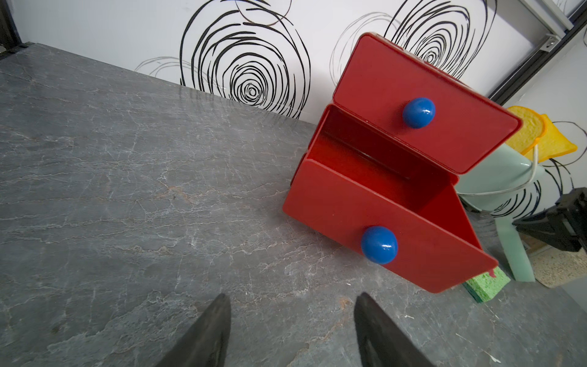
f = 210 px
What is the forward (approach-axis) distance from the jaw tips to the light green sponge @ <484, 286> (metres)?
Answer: 0.174
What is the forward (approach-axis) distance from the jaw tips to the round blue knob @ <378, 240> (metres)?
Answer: 0.071
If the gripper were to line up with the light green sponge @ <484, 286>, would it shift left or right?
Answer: right
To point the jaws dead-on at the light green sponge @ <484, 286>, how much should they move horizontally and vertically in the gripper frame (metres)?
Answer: 0.324 to the right; 0.210 down
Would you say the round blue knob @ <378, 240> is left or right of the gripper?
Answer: right
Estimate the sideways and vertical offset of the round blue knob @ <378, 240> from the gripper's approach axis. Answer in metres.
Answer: 0.072 to the right; 0.027 down
